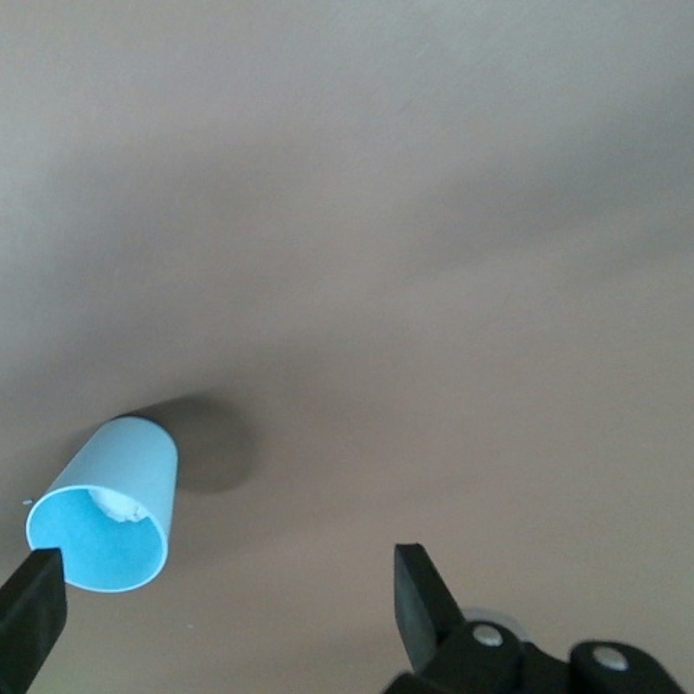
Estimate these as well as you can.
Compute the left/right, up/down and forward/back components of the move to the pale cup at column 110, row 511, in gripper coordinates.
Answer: 83 millimetres left; 57 millimetres down; 166 millimetres forward
